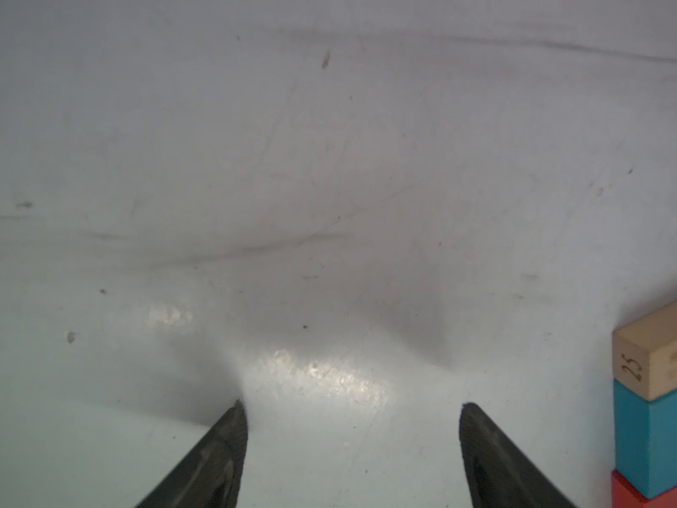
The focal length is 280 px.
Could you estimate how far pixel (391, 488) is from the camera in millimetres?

122

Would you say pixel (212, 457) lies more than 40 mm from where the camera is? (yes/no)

yes

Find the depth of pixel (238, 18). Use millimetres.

67

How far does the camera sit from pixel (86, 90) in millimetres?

66

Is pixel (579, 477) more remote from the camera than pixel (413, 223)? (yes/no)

yes

